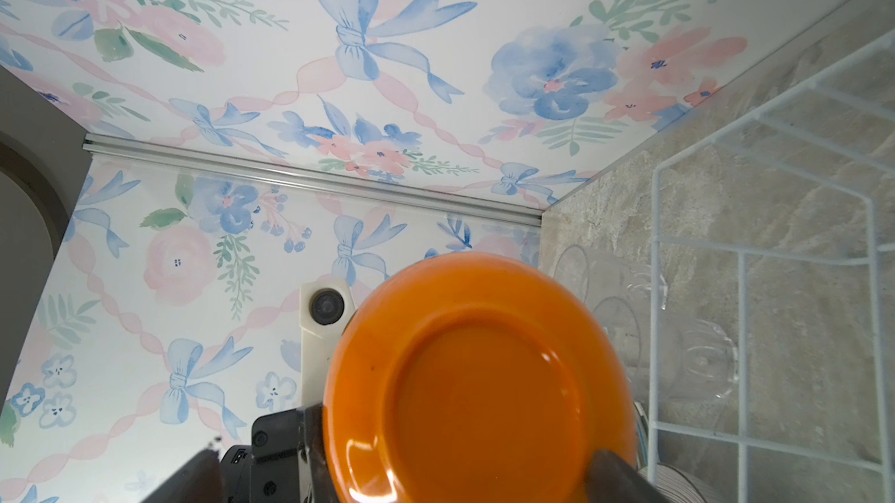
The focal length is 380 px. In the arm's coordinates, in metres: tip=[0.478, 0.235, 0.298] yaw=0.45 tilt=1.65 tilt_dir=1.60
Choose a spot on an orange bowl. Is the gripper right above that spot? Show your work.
Orange bowl: pixel (478, 392)
Spot straight below the gripper: (493, 490)
Gap right in the image ≈ 0.020 m (measured in the arm's xy plane; from this camera angle, the point appears left of the landing spot)
Gap up in the image ≈ 0.006 m
Image right, in the arm's axes = (cos(yaw), sin(yaw)) = (cos(0.45), sin(0.45)) = (0.900, 0.435)
Image up, in the arm's axes = (-sin(yaw), cos(yaw)) = (-0.435, 0.900)
Move = gap right × image right + gap up × image up = 0.020 × (0.900, 0.435) + 0.006 × (-0.435, 0.900) = (0.015, 0.014) m
Goal = tip + move = (0.478, 0.235) + (0.015, 0.014) = (0.493, 0.249) m
Distance to move = √(0.015² + 0.014²) = 0.021 m
Lined up (within 0.02 m)? 0.021 ≥ 0.02, so no
